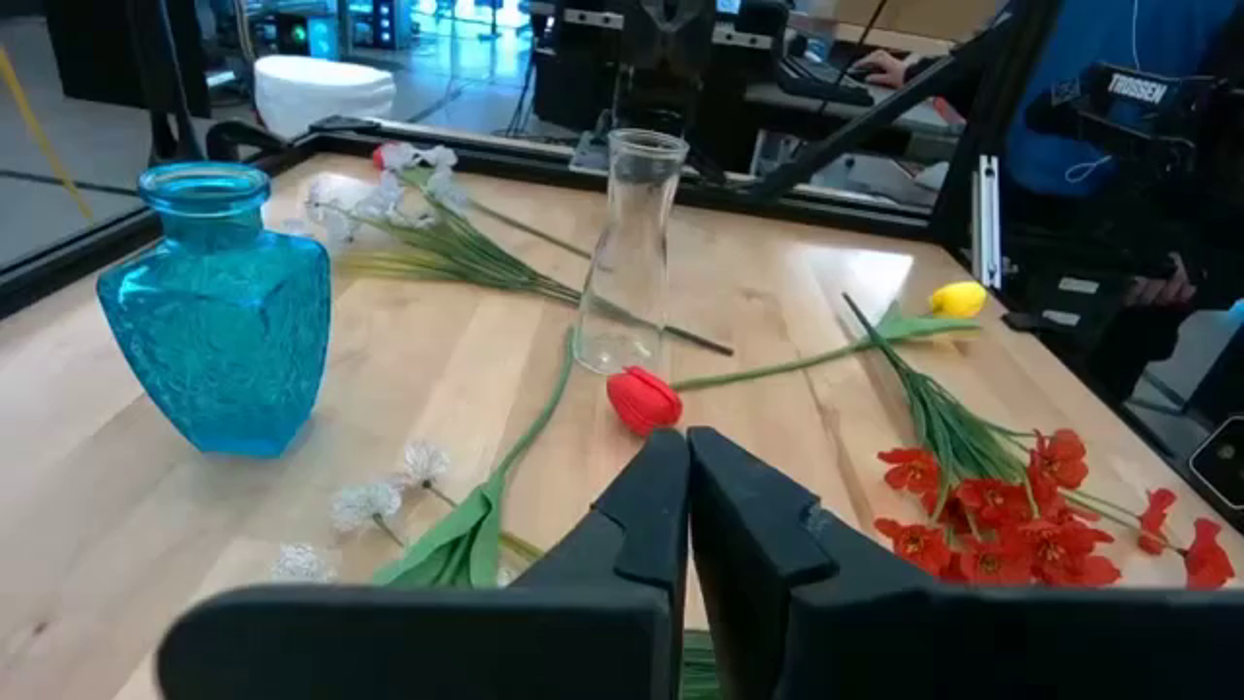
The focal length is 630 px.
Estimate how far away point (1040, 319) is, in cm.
57.4
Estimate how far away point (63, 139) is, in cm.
282.6
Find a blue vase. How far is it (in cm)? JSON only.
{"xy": [214, 302], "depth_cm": 25.5}
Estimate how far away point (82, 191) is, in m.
2.421
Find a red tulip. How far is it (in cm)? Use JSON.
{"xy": [646, 401], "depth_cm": 34.3}
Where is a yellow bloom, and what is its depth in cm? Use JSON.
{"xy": [957, 302], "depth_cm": 53.8}
